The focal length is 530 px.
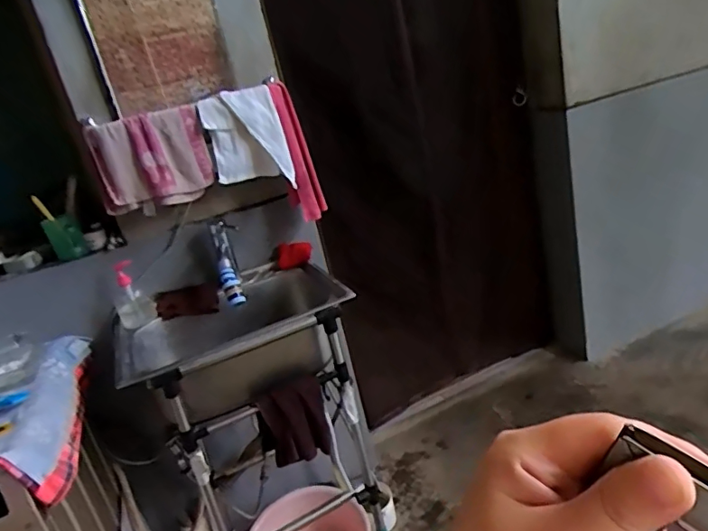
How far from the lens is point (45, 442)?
99.6 cm

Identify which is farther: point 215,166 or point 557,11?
point 557,11

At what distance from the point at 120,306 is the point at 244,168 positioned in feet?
1.64

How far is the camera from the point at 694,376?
2147 millimetres

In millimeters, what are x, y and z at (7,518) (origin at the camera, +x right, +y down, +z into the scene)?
(-581, 425, 895)

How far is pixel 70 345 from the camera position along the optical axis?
1.43 metres

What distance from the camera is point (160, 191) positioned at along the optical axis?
1316mm

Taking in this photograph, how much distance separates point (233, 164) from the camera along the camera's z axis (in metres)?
1.41

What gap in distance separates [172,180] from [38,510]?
75.6cm

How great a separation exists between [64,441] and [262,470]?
0.75 m

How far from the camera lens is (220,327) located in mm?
1518

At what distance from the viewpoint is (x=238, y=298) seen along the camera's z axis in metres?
1.35

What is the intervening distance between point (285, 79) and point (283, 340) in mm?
960

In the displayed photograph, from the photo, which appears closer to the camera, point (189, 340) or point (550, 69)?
point (189, 340)

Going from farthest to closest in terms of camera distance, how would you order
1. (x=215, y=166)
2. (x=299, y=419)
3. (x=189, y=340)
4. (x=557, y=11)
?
(x=557, y=11)
(x=189, y=340)
(x=215, y=166)
(x=299, y=419)

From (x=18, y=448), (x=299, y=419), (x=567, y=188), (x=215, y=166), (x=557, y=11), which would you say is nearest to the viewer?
(x=18, y=448)

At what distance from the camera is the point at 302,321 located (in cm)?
120.8

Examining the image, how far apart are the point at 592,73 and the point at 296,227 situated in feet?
4.56

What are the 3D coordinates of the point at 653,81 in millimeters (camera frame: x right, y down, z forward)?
(1318, -809, 2348)

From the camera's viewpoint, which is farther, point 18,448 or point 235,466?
point 235,466

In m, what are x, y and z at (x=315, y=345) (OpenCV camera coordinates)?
(-0.091, 0.190, 1.268)

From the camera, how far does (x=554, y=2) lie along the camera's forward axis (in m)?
1.94

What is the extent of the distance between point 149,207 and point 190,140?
217 mm
